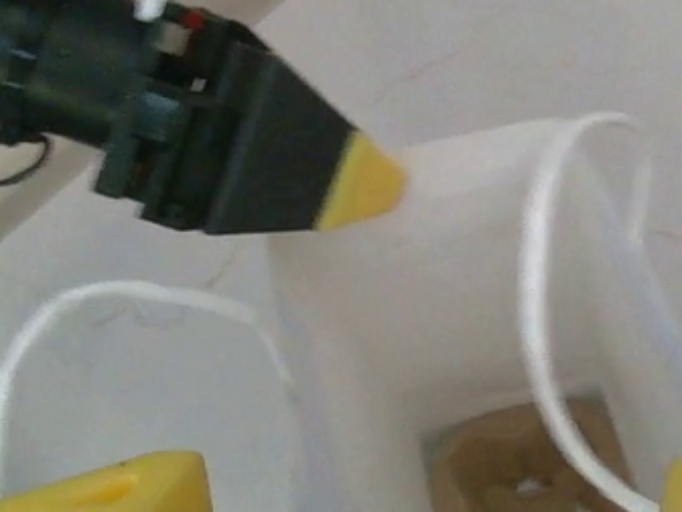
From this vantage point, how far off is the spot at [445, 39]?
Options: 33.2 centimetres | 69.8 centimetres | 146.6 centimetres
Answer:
69.8 centimetres
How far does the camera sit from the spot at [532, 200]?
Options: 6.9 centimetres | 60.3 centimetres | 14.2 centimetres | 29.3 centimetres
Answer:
29.3 centimetres
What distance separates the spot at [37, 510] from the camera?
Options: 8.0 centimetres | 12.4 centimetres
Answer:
8.0 centimetres
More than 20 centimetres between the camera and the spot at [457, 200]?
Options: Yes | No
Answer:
Yes
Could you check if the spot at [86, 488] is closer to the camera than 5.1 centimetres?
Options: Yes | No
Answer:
No
